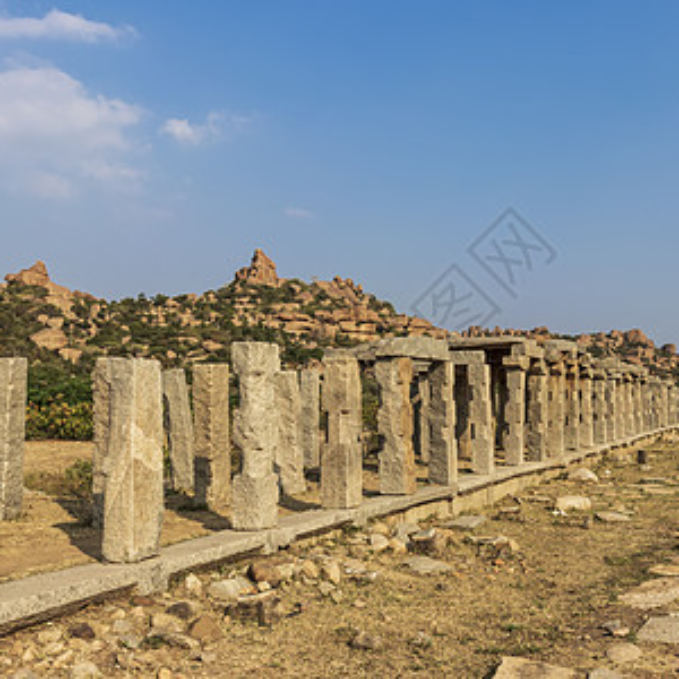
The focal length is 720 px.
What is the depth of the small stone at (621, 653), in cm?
468.8
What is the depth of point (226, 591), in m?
5.859
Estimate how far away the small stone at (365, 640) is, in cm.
502.0
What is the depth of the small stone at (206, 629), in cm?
505.7
